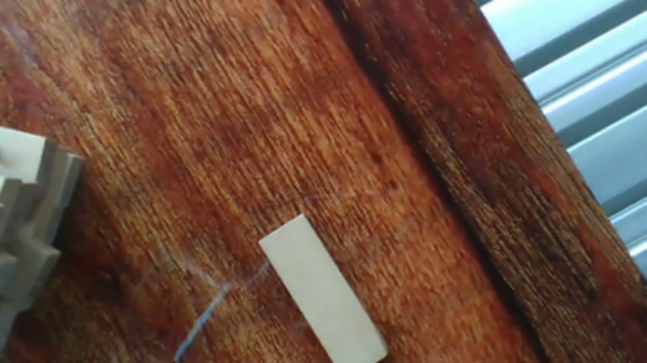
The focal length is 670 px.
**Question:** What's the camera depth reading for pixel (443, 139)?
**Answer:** 12.6 inches

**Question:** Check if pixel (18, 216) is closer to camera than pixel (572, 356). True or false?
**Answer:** true

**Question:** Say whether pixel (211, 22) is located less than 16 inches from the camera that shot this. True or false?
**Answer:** true

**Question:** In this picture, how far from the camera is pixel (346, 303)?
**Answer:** 11.9 inches

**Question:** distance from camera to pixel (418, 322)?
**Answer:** 12.4 inches

